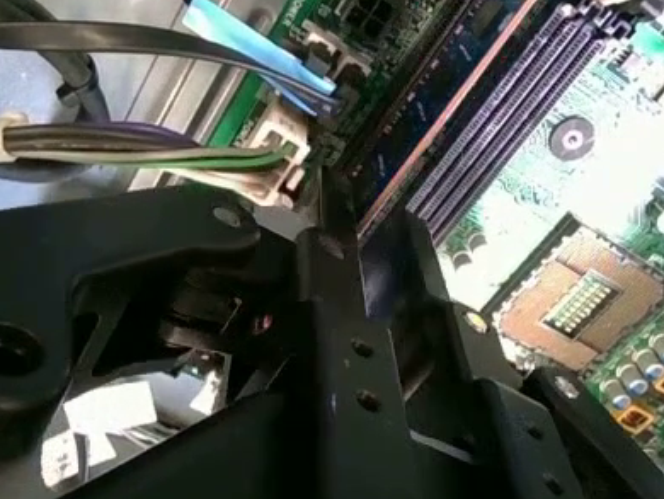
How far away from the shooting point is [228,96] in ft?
0.571

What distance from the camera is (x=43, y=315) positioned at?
0.072 meters

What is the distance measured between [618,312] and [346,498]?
16.2 centimetres

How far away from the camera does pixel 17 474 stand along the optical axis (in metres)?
0.066

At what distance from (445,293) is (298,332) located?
4.1cm

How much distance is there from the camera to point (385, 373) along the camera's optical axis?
88mm

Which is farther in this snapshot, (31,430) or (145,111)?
(145,111)

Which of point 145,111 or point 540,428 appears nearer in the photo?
point 540,428

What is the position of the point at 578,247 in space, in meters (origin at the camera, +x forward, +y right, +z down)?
(0.192, 0.070, 0.000)

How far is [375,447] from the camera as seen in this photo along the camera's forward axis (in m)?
0.074

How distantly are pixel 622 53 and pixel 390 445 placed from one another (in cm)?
13.0

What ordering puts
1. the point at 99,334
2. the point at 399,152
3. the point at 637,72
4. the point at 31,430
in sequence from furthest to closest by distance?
the point at 637,72, the point at 399,152, the point at 99,334, the point at 31,430

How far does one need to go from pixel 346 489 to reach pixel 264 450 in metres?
0.014

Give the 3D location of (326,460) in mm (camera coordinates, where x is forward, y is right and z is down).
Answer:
(70, -1, 22)

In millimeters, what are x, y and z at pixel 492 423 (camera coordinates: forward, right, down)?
(89, 21, 23)

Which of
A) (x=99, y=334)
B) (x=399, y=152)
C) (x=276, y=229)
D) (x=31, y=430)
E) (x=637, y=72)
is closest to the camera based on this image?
(x=31, y=430)

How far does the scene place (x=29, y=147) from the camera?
115mm

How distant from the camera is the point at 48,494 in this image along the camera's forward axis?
0.217ft

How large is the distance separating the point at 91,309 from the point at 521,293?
0.144m

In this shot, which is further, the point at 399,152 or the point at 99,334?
the point at 399,152

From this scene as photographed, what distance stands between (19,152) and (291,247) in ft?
0.164

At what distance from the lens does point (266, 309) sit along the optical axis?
0.109m

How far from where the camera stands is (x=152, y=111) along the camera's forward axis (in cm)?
18.1
